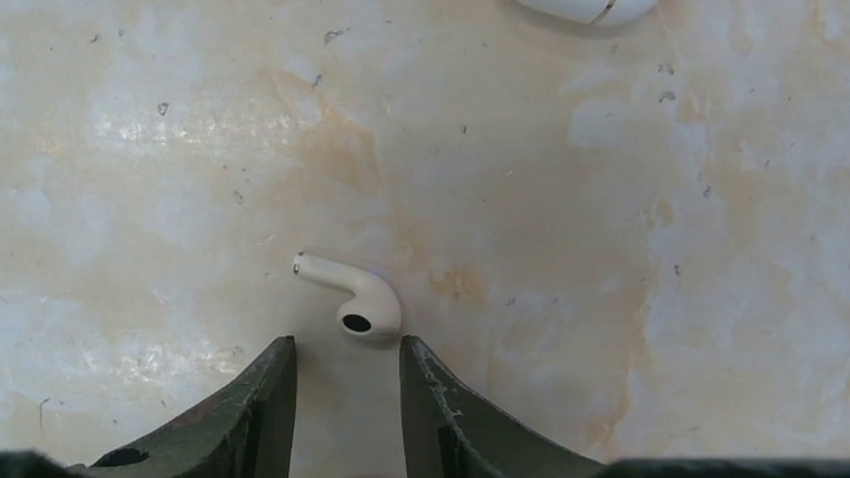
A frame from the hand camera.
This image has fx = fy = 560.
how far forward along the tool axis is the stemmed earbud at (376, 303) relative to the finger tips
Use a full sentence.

The along-axis distance from the fingertips to the stemmed earbud at (376, 303) works out to 1.0 cm.

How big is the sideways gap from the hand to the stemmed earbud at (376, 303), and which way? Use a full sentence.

Centering the tool tip on the stemmed earbud at (376, 303) calls for a sideways translation of 0.8 cm right.

